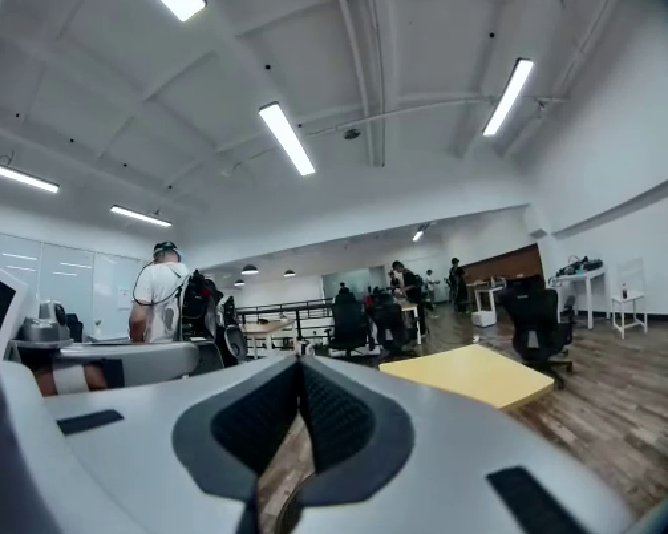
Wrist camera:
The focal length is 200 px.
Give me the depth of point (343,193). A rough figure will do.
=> 144 in
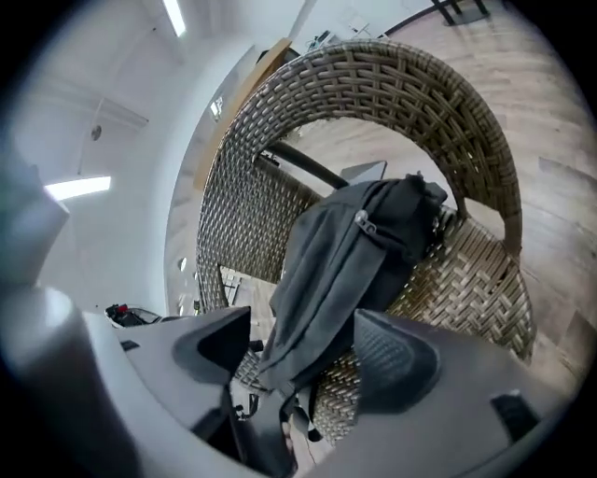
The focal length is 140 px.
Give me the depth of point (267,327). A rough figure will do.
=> 57 in
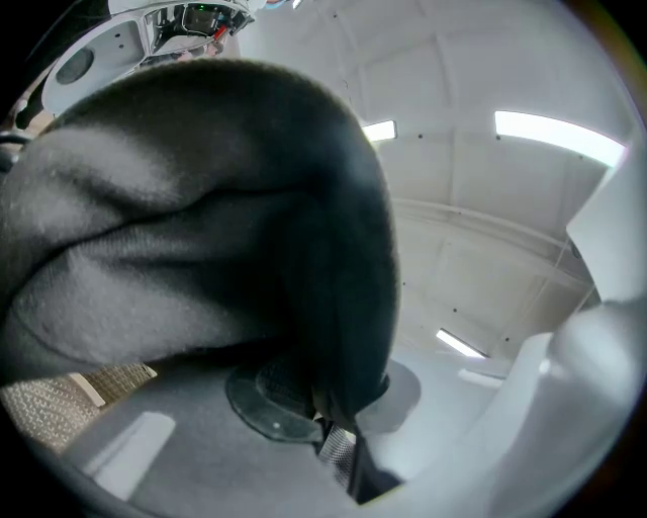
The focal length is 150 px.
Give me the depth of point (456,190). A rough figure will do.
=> 61 in
